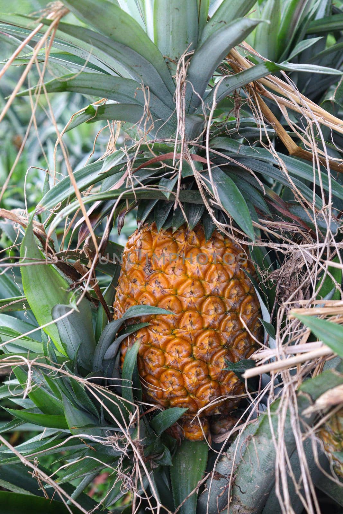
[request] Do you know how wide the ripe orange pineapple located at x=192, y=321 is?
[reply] 11.8 centimeters
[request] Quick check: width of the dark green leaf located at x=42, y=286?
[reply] 3.4 centimeters
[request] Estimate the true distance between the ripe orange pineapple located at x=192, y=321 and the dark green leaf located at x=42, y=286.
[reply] 12.5 centimeters
